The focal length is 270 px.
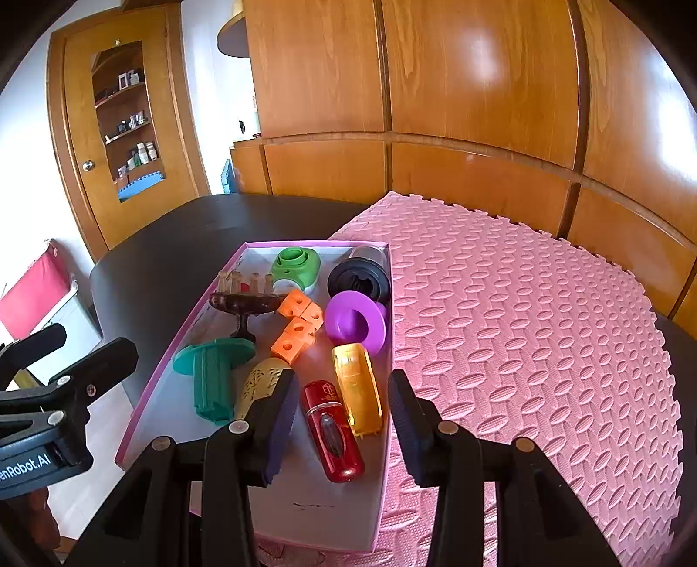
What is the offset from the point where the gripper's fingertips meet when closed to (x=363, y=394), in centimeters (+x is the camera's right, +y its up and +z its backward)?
(1.3, -2.4, -4.6)

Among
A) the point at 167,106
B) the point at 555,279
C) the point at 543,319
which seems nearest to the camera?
the point at 543,319

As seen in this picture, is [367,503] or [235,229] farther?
[235,229]

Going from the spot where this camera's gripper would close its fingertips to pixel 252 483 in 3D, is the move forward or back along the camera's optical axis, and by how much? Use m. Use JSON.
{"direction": "back", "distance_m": 0.066}

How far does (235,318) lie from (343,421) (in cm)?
16.8

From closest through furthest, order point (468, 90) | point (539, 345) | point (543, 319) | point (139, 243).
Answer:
point (539, 345)
point (543, 319)
point (468, 90)
point (139, 243)

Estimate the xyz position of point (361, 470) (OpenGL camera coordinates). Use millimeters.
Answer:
(11, -100, -139)

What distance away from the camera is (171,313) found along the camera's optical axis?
13.10 inches

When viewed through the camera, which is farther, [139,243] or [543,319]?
[139,243]

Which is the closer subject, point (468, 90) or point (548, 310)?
point (548, 310)

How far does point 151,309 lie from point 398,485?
41.6 centimetres

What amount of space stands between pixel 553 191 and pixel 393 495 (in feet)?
1.729

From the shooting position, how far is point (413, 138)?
0.450 meters

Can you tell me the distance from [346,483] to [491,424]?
11.8 centimetres

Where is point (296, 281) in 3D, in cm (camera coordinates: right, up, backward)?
(-4.5, 2.2, -25.8)

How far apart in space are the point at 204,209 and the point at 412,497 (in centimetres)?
86.5

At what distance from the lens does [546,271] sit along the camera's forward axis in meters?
0.308

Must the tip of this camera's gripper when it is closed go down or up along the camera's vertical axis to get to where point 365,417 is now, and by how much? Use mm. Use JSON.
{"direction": "down", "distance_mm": 39}

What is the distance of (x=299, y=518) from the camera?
0.129 meters

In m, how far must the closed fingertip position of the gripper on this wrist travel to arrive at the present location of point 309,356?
0.104

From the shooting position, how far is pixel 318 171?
0.615 meters

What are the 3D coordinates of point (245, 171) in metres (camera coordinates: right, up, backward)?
(-0.317, 0.433, -0.760)

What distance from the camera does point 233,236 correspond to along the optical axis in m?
0.514

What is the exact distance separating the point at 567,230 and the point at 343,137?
517 millimetres

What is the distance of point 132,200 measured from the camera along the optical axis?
1.280 metres

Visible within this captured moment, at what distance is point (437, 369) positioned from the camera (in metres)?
0.214

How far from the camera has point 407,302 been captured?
0.278 meters
